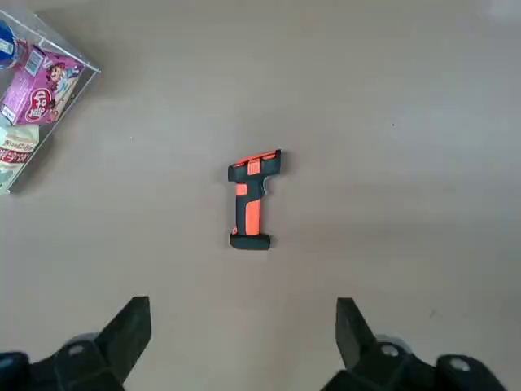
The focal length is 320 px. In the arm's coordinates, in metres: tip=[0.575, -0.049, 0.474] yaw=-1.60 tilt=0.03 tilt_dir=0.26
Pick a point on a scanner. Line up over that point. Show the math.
Scanner: at (251, 198)
Spot straight below the gripper: (263, 201)
Offset right in the picture ≈ -0.020 m
Offset up in the picture ≈ 0.010 m
Picture right, in the arm's axes = (cos(yaw), sin(yaw)) = (cos(-1.60), sin(-1.60)) = (-0.029, -1.000)
Picture up, in the arm's axes = (-sin(yaw), cos(yaw)) = (1.000, -0.029)
Move = offset right × picture right + offset up × picture up = -0.020 × (-0.029, -1.000) + 0.010 × (1.000, -0.029) = (0.011, 0.020) m
Goal = tip + move = (0.575, -0.049) + (0.011, 0.020) = (0.586, -0.029) m
Distance to move = √(0.011² + 0.020²) = 0.023 m
Lined up already (within 0.02 m)? 0.023 ≥ 0.02, so no
